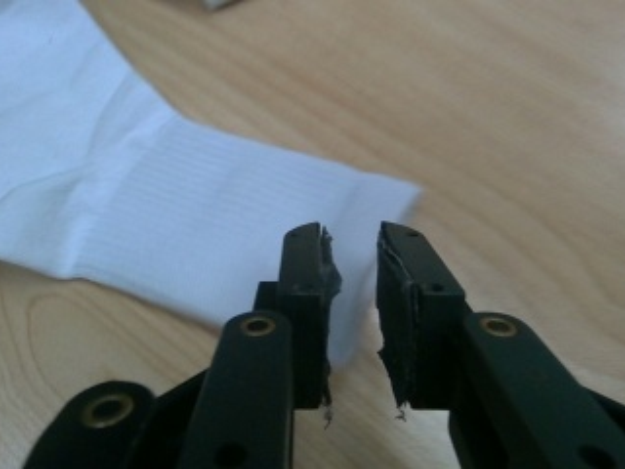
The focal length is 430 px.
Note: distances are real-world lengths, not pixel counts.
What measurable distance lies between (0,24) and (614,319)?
1.004 ft

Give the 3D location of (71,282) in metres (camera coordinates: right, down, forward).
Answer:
(-0.085, 0.017, 0.150)

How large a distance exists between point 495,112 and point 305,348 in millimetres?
141

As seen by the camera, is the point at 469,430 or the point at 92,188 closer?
the point at 469,430

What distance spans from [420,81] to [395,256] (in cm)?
12.1

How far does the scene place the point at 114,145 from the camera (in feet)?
0.582

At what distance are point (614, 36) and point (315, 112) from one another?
140 millimetres

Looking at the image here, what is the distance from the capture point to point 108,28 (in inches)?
8.41

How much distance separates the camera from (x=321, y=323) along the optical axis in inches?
2.96

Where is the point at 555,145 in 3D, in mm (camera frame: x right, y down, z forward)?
(94, -34, 162)

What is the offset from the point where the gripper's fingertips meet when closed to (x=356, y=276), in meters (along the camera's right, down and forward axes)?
(0.004, 0.006, 0.018)

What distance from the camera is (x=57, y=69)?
20.3cm

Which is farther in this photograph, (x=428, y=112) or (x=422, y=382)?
(x=428, y=112)

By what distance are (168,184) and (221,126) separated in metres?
0.035

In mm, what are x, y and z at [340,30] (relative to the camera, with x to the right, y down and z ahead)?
(14, -97, 201)

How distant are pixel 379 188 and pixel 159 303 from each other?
8.8 cm

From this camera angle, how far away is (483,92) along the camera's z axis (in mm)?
177

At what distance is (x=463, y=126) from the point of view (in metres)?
0.170

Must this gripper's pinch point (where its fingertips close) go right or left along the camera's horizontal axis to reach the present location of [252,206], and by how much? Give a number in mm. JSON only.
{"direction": "left", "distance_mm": 30}

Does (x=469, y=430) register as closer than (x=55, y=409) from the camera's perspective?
Yes

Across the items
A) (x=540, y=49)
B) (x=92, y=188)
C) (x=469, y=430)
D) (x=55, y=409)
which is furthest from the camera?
(x=540, y=49)

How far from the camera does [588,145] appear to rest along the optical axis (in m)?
0.161

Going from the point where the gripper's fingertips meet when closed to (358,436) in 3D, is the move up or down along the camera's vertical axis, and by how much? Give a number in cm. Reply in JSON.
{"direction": "down", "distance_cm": 5.1}

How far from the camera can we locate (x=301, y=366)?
3.03 inches

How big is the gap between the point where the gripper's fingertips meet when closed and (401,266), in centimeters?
2.9

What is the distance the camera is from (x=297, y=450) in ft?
0.396

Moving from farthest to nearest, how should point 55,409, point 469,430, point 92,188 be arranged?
point 92,188 → point 55,409 → point 469,430
